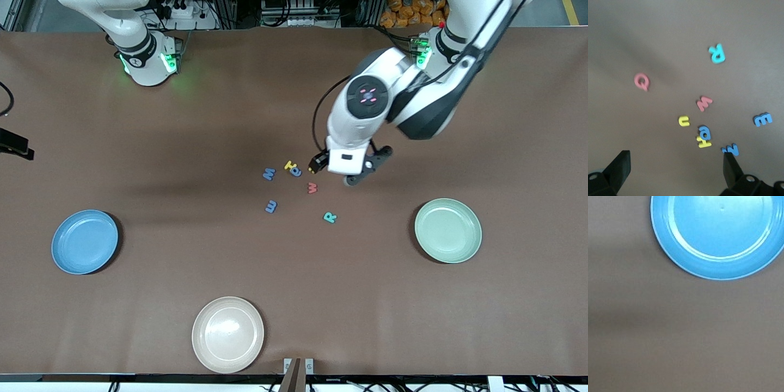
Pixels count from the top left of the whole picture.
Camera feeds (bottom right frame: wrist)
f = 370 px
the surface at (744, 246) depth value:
526 mm
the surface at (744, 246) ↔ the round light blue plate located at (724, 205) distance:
64 mm
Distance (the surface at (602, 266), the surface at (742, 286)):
207 mm
